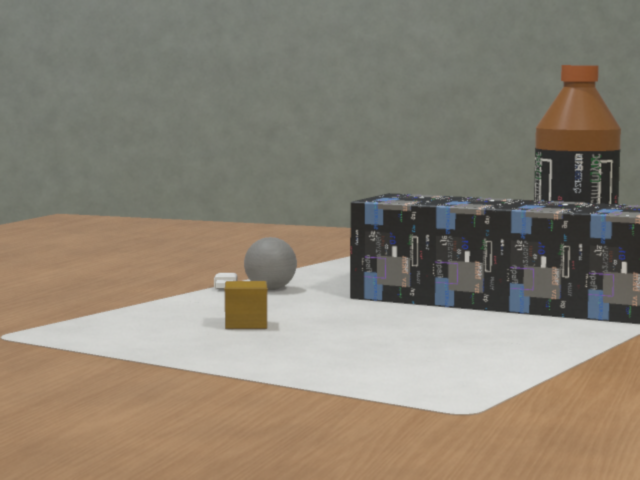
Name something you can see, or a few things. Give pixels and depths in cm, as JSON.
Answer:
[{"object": "ball", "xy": [270, 262], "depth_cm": 95.8}]

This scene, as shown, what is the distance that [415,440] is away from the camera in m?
0.59

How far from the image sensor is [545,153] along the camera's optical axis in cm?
105.9

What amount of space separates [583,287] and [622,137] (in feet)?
11.83

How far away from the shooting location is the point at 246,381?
0.70 m

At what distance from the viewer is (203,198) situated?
4433mm

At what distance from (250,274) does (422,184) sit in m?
3.46

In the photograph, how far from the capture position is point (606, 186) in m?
1.05

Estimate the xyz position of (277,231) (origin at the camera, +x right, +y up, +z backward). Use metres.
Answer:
(-0.044, 0.009, -1.334)

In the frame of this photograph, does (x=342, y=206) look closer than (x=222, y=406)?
No

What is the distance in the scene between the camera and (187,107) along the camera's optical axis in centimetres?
439.4

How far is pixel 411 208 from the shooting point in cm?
91.3

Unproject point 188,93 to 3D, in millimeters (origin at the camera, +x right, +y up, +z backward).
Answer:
(-444, 495, -4387)

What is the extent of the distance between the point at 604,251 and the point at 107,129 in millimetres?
3690

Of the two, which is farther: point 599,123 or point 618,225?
point 599,123

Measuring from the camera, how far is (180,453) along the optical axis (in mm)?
569

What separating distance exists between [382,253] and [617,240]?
6.62 inches

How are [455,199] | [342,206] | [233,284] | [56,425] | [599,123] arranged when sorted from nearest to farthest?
1. [56,425]
2. [233,284]
3. [455,199]
4. [599,123]
5. [342,206]
